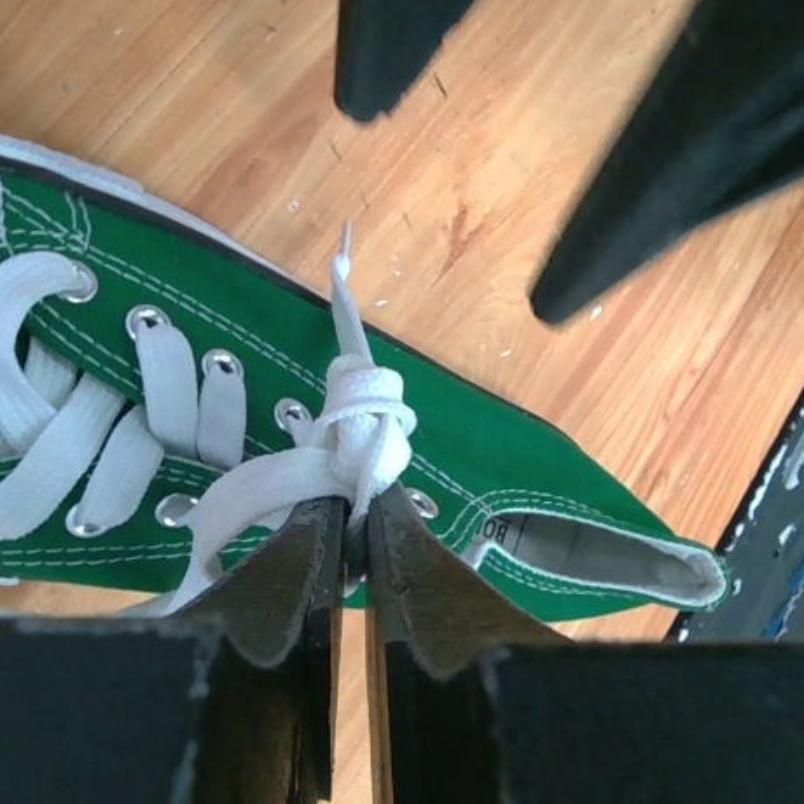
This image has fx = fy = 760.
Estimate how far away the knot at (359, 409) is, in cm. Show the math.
True span ≈ 2.4 cm
Edge pixels: (337, 359), (392, 484)
Apparent span = √((392 - 337)² + (484 - 359)²) = 137 px
Distance from the camera = focal length · true span / apparent span = 760 · 2.4 / 137 = 13.3 cm
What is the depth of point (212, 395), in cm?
15.1
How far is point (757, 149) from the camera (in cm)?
10.9
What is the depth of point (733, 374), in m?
0.336
